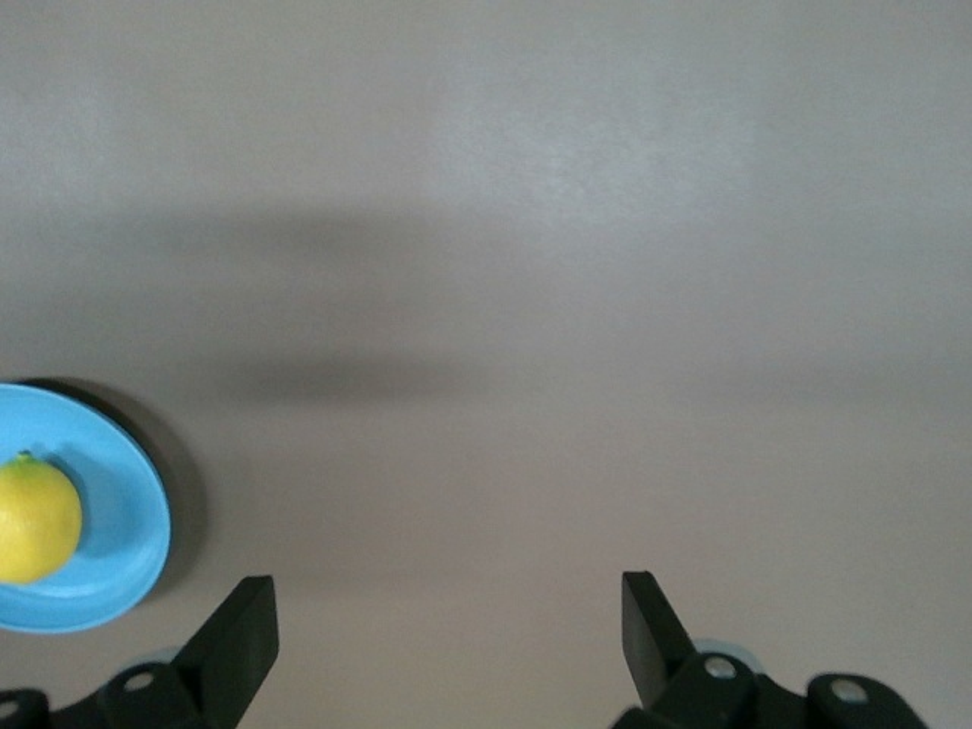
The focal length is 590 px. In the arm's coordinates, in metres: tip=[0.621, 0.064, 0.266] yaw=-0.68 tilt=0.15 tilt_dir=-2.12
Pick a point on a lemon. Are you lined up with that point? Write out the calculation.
Lemon: pixel (38, 497)
Going straight down, the gripper lands at: (462, 350)
Offset right in the picture ≈ -0.285 m
Offset up in the picture ≈ -0.082 m
Picture right, in the arm's axes = (cos(yaw), sin(yaw)) = (cos(-0.68), sin(-0.68)) = (0.778, -0.629)
Picture up, in the arm's axes = (-sin(yaw), cos(yaw)) = (0.629, 0.778)
Move = offset right × picture right + offset up × picture up = -0.285 × (0.778, -0.629) + (-0.082) × (0.629, 0.778) = (-0.273, 0.115) m
Goal = tip + move = (0.621, 0.064) + (-0.273, 0.115) = (0.348, 0.179) m
Length of the move = √((-0.273)² + 0.115²) = 0.296 m
Lined up (within 0.02 m)? 0.296 ≥ 0.02, so no
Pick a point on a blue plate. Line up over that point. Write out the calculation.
Blue plate: pixel (116, 565)
Going straight down, the gripper lands at: (462, 350)
Offset right in the picture ≈ -0.269 m
Offset up in the picture ≈ -0.161 m
Picture right, in the arm's axes = (cos(yaw), sin(yaw)) = (cos(-0.68), sin(-0.68)) = (0.778, -0.629)
Picture up, in the arm's axes = (-sin(yaw), cos(yaw)) = (0.629, 0.778)
Move = offset right × picture right + offset up × picture up = -0.269 × (0.778, -0.629) + (-0.161) × (0.629, 0.778) = (-0.311, 0.044) m
Goal = tip + move = (0.621, 0.064) + (-0.311, 0.044) = (0.310, 0.108) m
Length of the move = √((-0.311)² + 0.044²) = 0.314 m
Lined up already (within 0.02 m)? 0.314 ≥ 0.02, so no
